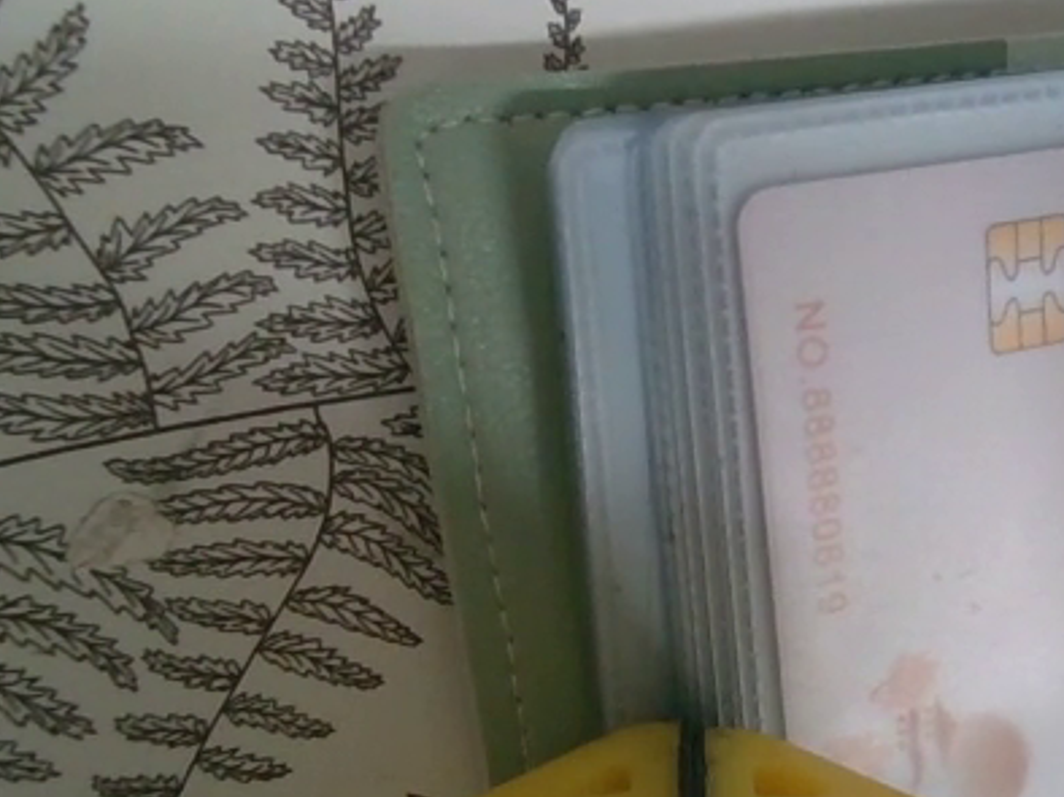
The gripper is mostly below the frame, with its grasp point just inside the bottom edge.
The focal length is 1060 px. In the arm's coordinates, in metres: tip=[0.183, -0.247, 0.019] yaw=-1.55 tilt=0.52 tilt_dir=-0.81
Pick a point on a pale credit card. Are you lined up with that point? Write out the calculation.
Pale credit card: pixel (1014, 347)
Where the gripper would land: (659, 746)
Gap right in the image ~ 0.029 m
Gap up in the image ~ 0.038 m
Image right, in the arm's axes = (cos(yaw), sin(yaw)) = (cos(-1.55), sin(-1.55)) = (0.021, -1.000)
Image up, in the arm's axes = (-sin(yaw), cos(yaw)) = (1.000, 0.021)
Move = gap right * image right + gap up * image up = 0.029 * (0.021, -1.000) + 0.038 * (1.000, 0.021) = (0.039, -0.028) m
Target = tip + move = (0.183, -0.247) + (0.039, -0.028) = (0.222, -0.275) m
Length of the move = sqrt(0.039**2 + (-0.028)**2) = 0.048 m
Lined up (within 0.02 m)? 0.048 >= 0.02, so no
